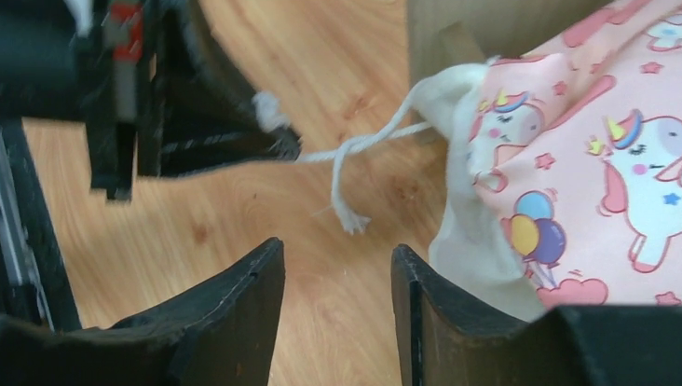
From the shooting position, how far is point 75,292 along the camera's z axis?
0.33 metres

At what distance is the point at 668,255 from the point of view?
123 mm

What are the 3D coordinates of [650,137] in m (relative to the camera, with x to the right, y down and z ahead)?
(0.111, -0.020, 0.139)

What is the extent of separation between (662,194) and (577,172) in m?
0.03

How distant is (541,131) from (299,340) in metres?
0.21

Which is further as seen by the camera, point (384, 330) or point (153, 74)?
point (384, 330)

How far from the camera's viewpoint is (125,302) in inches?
12.58

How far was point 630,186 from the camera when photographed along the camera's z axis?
0.14 meters

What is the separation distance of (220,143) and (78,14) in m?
0.09

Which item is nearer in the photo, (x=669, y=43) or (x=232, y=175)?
(x=669, y=43)

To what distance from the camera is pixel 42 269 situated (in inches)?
14.19

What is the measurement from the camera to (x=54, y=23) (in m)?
0.14

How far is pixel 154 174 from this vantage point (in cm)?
19.2

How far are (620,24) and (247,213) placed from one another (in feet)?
0.90

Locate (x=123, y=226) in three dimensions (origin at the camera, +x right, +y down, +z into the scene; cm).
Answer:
(-18.7, 2.9, 34.7)

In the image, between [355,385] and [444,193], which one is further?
[444,193]

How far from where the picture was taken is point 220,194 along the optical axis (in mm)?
341
